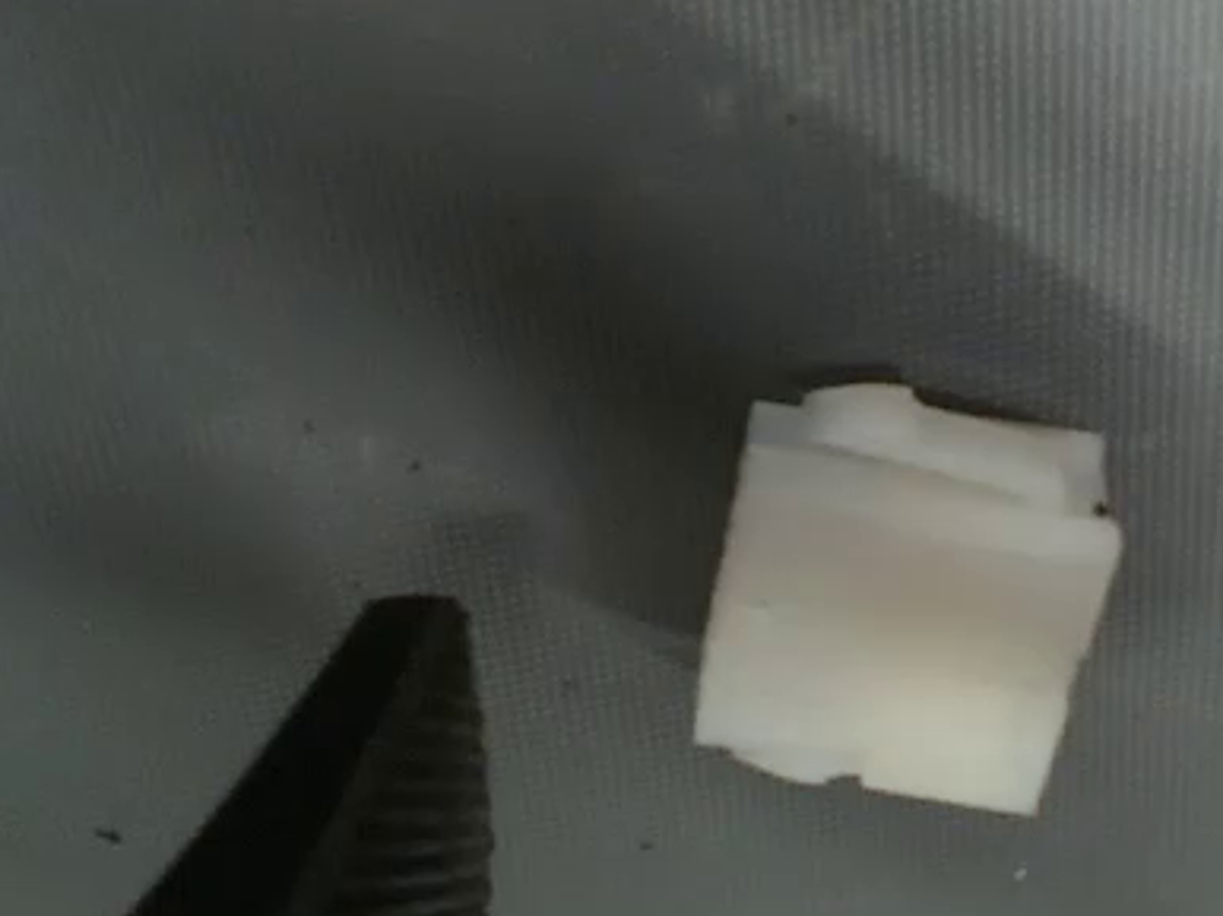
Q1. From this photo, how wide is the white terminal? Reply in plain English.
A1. 2.5 cm, roughly.

